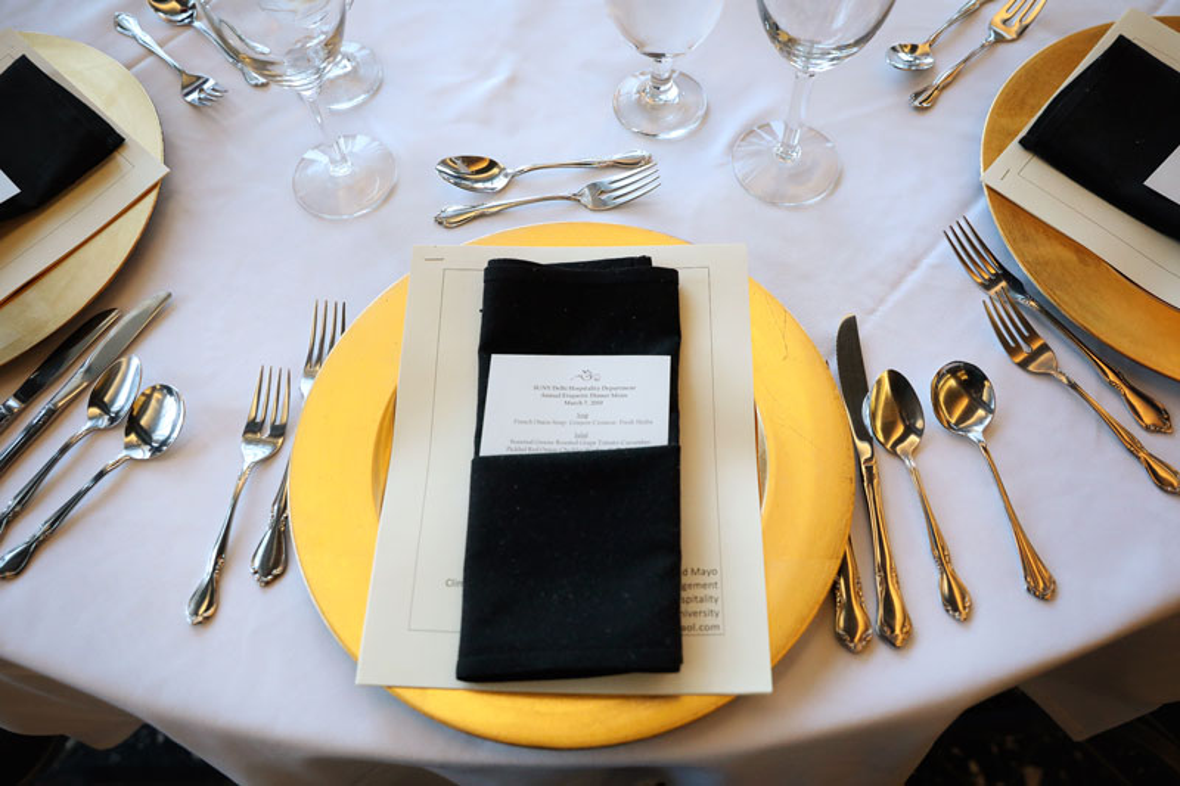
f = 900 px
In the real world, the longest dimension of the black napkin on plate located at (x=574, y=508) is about 22 centimetres.
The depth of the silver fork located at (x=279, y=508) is 54 centimetres.
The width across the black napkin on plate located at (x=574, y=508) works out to 11 centimetres.
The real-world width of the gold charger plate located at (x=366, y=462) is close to 32 centimetres.
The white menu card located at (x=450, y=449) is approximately 22 centimetres in width.
